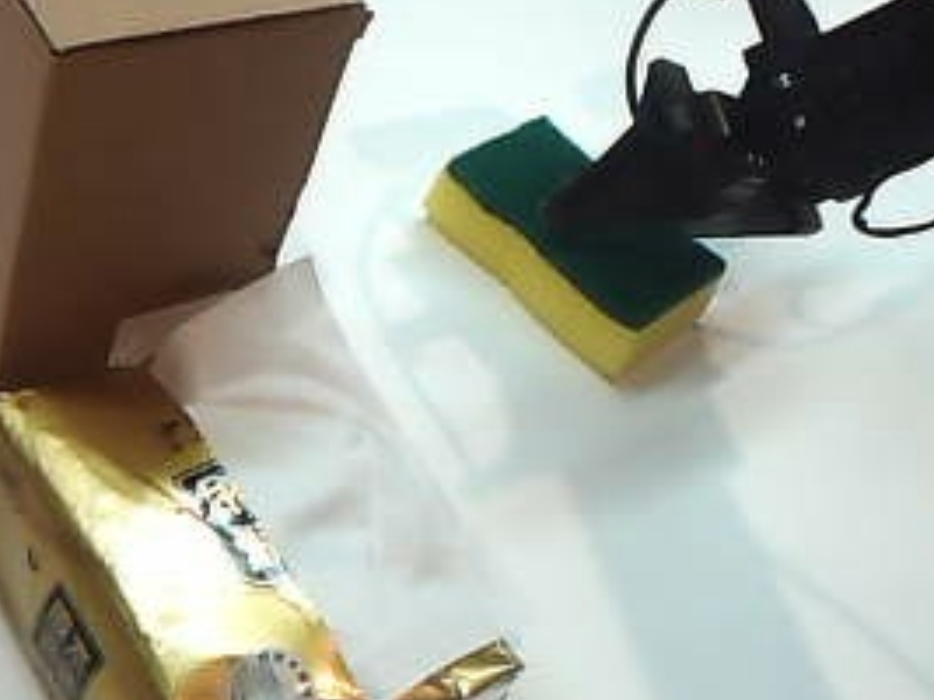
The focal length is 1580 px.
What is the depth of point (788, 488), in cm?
59.5
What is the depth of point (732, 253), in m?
0.689
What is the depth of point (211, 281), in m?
0.462
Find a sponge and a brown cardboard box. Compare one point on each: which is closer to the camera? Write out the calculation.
Sponge: at (617, 299), depth ~ 59.5 cm
Brown cardboard box: at (33, 43), depth ~ 36.6 cm
Comparison: 36.6 < 59.5
Closer to the camera: brown cardboard box
